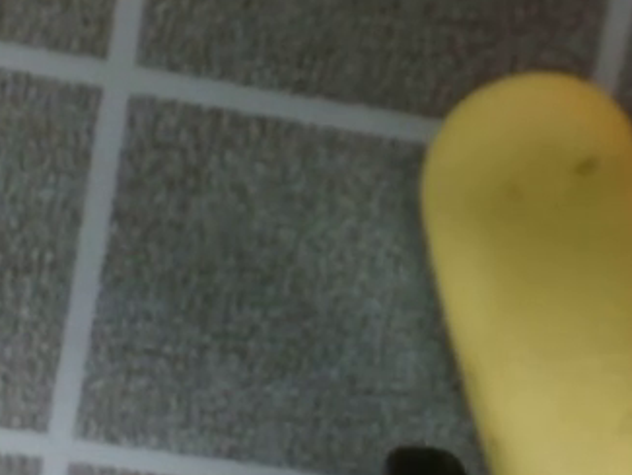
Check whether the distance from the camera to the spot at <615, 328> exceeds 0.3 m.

No.

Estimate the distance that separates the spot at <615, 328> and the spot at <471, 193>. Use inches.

Estimated: 0.8 in.

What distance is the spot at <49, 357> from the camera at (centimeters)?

It's 13.3 cm away.

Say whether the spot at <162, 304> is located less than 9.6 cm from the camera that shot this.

No.

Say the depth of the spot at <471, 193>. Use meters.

Around 0.128 m.

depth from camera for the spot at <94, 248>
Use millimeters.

I'd say 132 mm.

